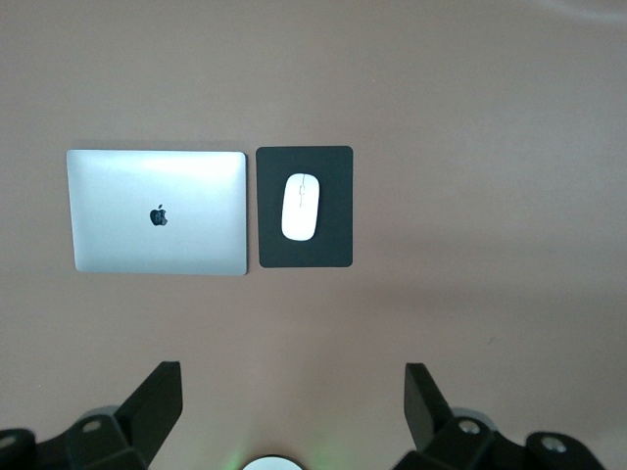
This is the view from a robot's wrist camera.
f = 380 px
Say whether the white mouse at pixel (301, 206) is located less than 100 cm from the camera that shot this.
Answer: Yes.
Using depth, how far is the point at (352, 168) from the black mat at pixel (333, 210)? Reply in plain English.
Answer: The actual distance between the point at (352, 168) and the black mat at pixel (333, 210) is close to 7.7 cm.
what's the real distance the shut silver laptop at pixel (158, 210) to the white mouse at pixel (301, 206)
Reply in plain English.
Answer: The Euclidean distance from the shut silver laptop at pixel (158, 210) to the white mouse at pixel (301, 206) measures 24.6 cm.
Estimate how far the point at (265, 384) lies from the point at (450, 110) in the physical scene. Reply in plain English.
Answer: A straight line from the point at (450, 110) to the point at (265, 384) would be 58.5 cm long.
How far away does the black mat at pixel (333, 210) sit from the point where this was shot? Reply in plain English.
Answer: The black mat at pixel (333, 210) is at a depth of 65.6 cm.
Let me check the distance from the point at (398, 80) to the point at (437, 236). Reply in plain English.
Answer: The estimated distance from the point at (437, 236) to the point at (398, 80) is 27.1 cm.
Check: the shut silver laptop at pixel (158, 210) nearer than 100 cm to camera?
Answer: Yes.
How far away from the viewer does the point at (437, 236) sit? Reply in plain English.
Answer: In camera coordinates, the point at (437, 236) has a depth of 66.4 cm.
